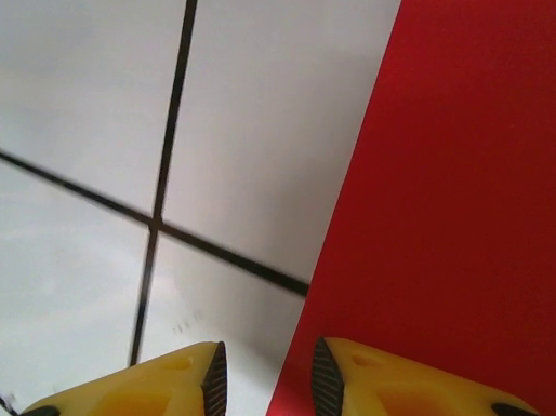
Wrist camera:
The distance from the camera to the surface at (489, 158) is 7.2 cm.
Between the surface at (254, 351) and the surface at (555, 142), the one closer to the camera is the surface at (555, 142).
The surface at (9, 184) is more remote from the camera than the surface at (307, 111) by 6.5 cm.
